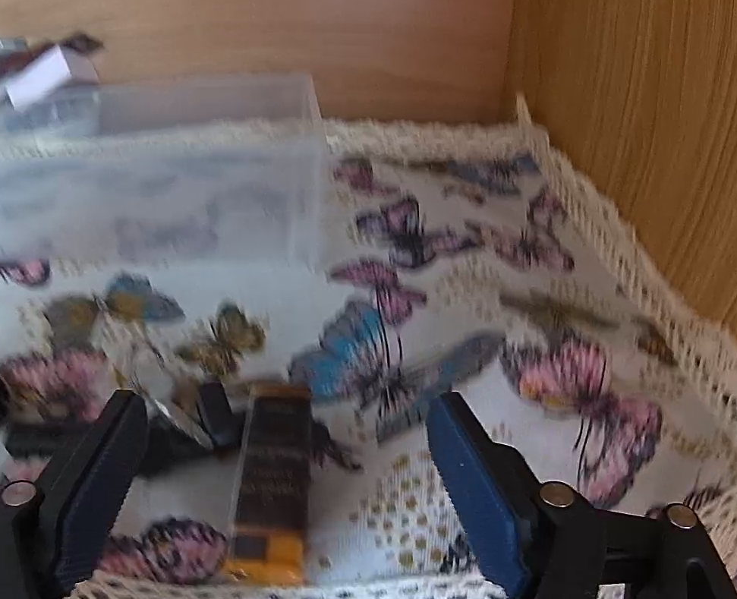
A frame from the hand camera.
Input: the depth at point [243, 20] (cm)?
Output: 38.7 cm
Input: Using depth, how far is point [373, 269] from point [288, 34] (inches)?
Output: 11.3 in
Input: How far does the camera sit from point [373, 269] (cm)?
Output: 27.0 cm
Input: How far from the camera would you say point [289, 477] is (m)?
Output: 0.144 m
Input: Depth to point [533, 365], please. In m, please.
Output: 0.197 m
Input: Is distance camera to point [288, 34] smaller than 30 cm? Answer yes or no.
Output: No
